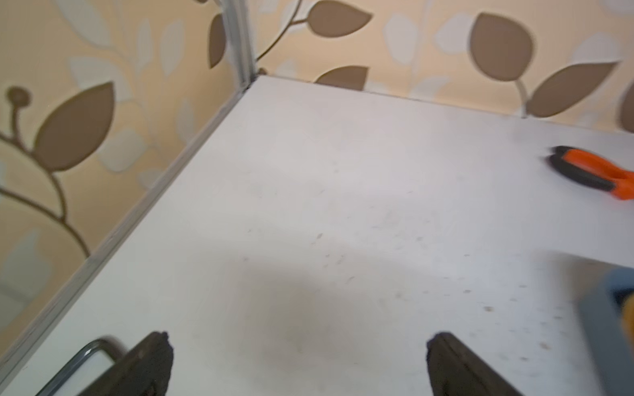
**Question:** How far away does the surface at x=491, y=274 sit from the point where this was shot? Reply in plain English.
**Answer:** The depth is 279 millimetres.

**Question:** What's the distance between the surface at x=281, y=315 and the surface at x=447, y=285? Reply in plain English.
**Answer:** I'd say 162 millimetres.

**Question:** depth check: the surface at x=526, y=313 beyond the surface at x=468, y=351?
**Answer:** yes

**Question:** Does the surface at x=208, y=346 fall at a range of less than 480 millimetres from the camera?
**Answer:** yes

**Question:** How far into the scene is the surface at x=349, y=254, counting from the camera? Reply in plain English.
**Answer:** I'd estimate 285 millimetres.

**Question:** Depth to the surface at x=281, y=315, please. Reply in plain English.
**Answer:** Roughly 245 millimetres from the viewpoint.

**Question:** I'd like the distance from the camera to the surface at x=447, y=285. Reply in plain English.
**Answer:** About 270 millimetres from the camera.

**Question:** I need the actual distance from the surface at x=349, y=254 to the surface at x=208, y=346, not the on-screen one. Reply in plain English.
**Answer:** Approximately 153 millimetres.

